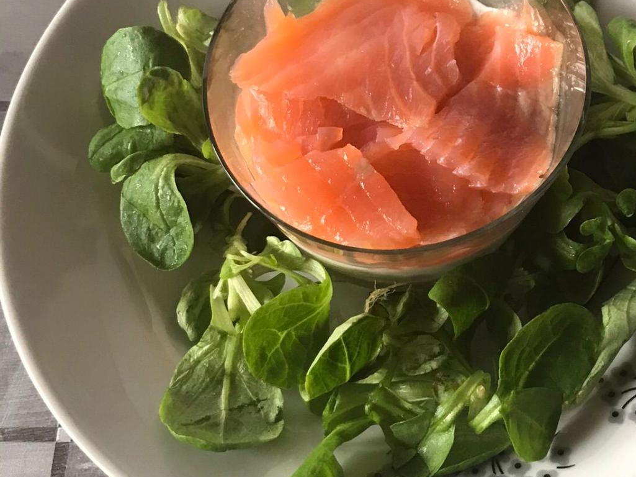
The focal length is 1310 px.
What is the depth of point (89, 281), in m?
0.341
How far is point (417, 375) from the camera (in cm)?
33.3
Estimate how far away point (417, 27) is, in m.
0.325
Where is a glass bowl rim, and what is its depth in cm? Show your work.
Pixel: (427, 245)
Endpoints: (212, 33), (566, 166)
Size in the image = sqrt((566 - 212)^2 + (166 - 33)^2) = 378 px
Actual size ≈ 8.8 cm
Distance = focal length * actual size / size in the image = 1310 * 8.8 / 378 = 30.5 cm
